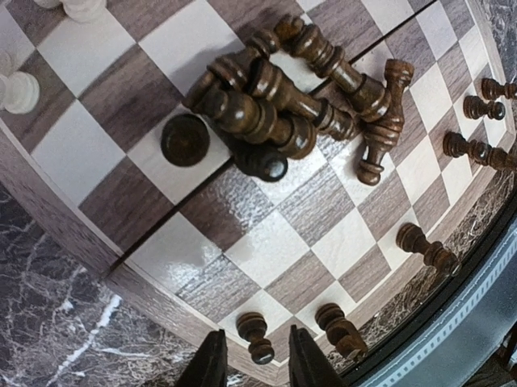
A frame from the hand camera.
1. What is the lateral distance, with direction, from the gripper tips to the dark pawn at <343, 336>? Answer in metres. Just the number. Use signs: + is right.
+0.045
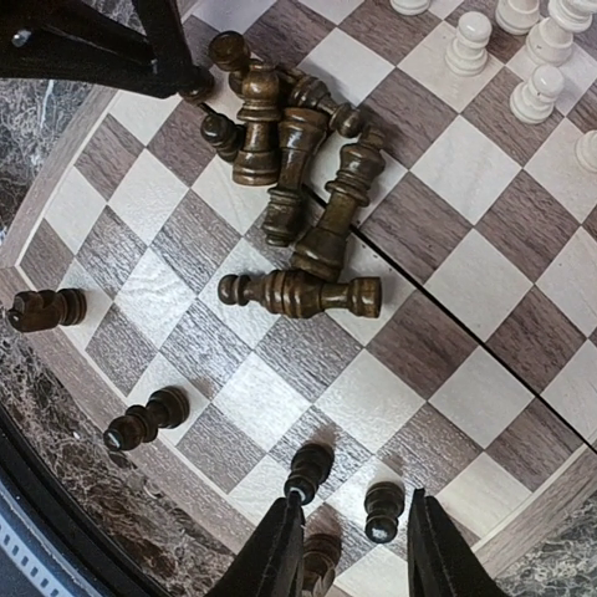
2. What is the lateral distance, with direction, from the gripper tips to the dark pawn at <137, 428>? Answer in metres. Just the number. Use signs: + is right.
-0.076
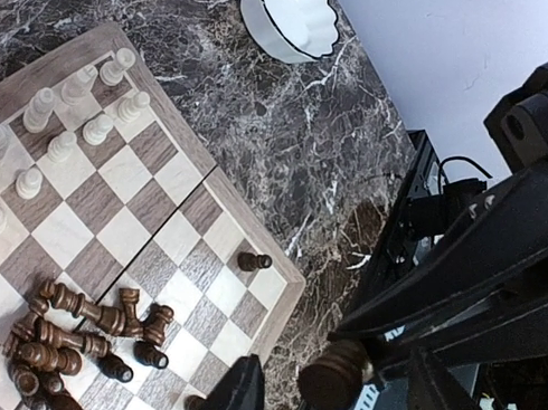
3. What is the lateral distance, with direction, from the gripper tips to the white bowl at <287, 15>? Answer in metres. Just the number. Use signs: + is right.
-0.053
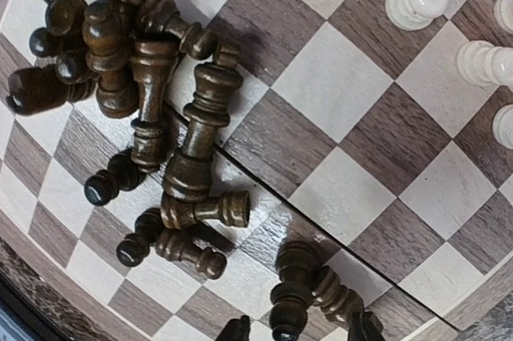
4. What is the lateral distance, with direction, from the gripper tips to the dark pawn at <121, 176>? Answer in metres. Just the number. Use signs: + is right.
-0.066
